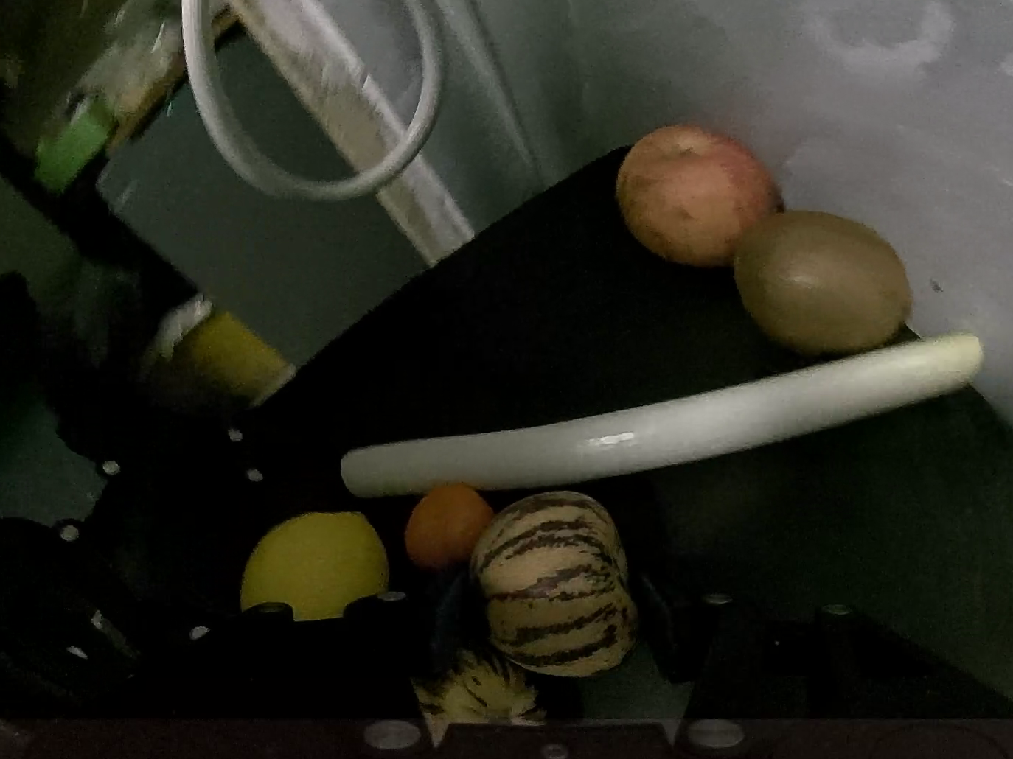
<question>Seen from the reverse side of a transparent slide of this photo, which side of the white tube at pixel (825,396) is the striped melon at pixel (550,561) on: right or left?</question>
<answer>right</answer>
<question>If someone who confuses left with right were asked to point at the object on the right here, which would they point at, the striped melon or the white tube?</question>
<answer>the striped melon</answer>
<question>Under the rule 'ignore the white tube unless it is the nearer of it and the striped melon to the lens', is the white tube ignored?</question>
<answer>yes</answer>
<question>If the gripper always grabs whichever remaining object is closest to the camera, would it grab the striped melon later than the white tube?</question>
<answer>no</answer>
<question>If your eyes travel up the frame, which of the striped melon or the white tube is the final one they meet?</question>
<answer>the white tube</answer>
